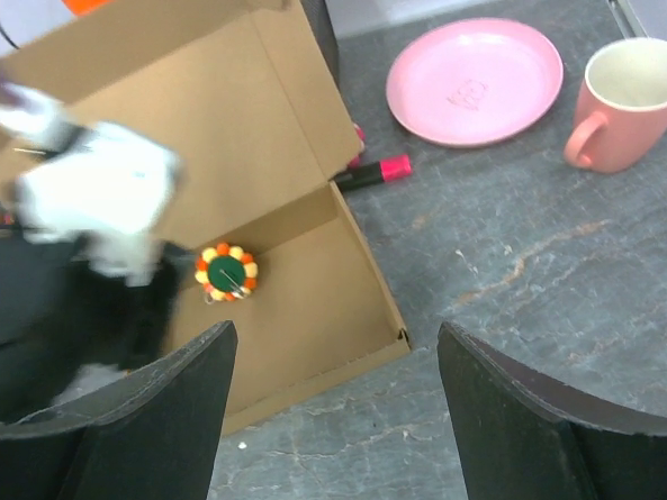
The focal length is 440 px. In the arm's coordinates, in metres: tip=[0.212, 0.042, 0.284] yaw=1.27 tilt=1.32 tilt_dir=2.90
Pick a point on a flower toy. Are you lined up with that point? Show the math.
Flower toy: at (226, 270)
Where the gripper would land if lowered vertically: (416, 425)
Offset right in the image ≈ -0.184 m
Offset up in the image ≈ 0.163 m
Image right, in the arm's axes = (cos(yaw), sin(yaw)) = (cos(1.27), sin(1.27)) = (0.296, 0.955)
Image up, in the arm's axes = (-sin(yaw), cos(yaw)) = (-0.955, 0.296)
Move = offset right × image right + offset up × image up = -0.184 × (0.296, 0.955) + 0.163 × (-0.955, 0.296) = (-0.210, -0.127) m
Target = tip + move = (0.212, 0.042) + (-0.210, -0.127) = (0.002, -0.085) m
Distance to move = √((-0.210)² + (-0.127)²) = 0.245 m
Lined up (within 0.02 m)? 0.245 ≥ 0.02, so no
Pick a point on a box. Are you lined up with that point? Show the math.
Box: at (224, 81)
Where the gripper would land if lowered vertically: (416, 425)
Offset right in the image ≈ -0.148 m
Offset up in the image ≈ 0.316 m
Image right, in the arm's axes = (cos(yaw), sin(yaw)) = (cos(1.27), sin(1.27)) = (0.296, 0.955)
Image up, in the arm's axes = (-sin(yaw), cos(yaw)) = (-0.955, 0.296)
Move = offset right × image right + offset up × image up = -0.148 × (0.296, 0.955) + 0.316 × (-0.955, 0.296) = (-0.346, -0.048) m
Target = tip + move = (0.212, 0.042) + (-0.346, -0.048) = (-0.134, -0.006) m
Distance to move = √((-0.346)² + (-0.048)²) = 0.349 m
Lined up (within 0.02 m)? 0.349 ≥ 0.02, so no
